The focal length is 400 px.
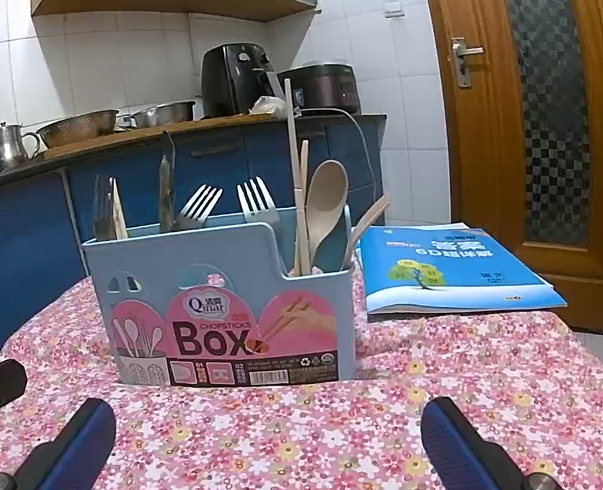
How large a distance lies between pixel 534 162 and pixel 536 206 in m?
0.16

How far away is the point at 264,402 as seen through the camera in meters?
0.24

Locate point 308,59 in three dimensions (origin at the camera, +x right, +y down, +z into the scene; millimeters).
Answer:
(47, -844, 1640)

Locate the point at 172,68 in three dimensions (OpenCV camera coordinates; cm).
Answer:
(-46.7, -68.3, 132.6)

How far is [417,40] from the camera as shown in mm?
1345

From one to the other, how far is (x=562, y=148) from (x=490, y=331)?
118.1 cm

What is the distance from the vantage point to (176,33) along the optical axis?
4.305ft

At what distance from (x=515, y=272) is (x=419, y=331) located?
0.545ft

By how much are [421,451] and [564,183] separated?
133.1 centimetres

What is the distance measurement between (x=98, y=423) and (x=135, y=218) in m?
0.72

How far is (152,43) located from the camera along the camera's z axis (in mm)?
1239

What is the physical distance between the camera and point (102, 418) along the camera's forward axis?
3.38 inches

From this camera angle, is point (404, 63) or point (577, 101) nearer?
point (577, 101)

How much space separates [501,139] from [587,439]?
4.141ft

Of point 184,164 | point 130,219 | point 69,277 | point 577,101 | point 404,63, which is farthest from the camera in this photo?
point 404,63

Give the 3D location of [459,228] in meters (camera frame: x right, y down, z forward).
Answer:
(0.243, -0.030, 0.572)

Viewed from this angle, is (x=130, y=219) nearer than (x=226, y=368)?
No

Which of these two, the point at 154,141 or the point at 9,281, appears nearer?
the point at 9,281

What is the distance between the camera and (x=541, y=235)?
4.058 ft

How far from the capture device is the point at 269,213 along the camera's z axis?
294 millimetres

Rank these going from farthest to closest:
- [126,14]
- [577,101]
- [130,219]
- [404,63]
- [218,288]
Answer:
[404,63] → [126,14] → [577,101] → [130,219] → [218,288]

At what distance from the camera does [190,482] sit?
17.3 centimetres

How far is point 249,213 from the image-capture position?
29.6 cm
